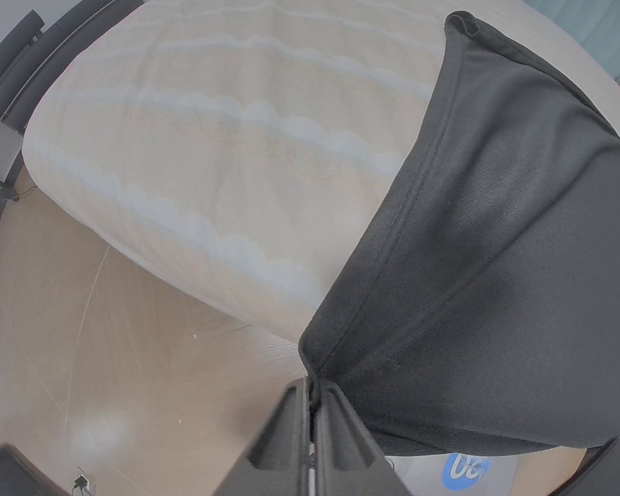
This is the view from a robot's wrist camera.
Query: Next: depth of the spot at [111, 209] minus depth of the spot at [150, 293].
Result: -0.41 m
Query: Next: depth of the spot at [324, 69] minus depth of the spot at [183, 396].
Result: -0.34 m
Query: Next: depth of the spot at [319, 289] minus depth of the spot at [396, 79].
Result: -0.03 m
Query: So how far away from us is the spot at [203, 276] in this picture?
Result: 0.12 m
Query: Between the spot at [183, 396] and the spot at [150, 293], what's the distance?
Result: 0.31 m
